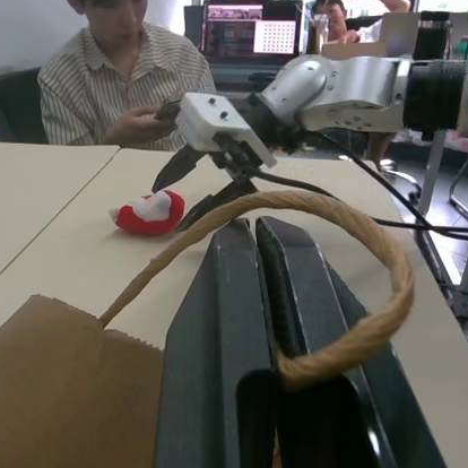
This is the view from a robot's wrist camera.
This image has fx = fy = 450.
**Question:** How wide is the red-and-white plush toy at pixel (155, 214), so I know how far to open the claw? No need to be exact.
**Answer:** 4 centimeters.

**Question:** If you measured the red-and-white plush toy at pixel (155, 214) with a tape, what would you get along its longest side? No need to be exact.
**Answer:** 8 centimeters.

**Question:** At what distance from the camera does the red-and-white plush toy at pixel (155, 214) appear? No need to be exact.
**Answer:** 48 centimeters.

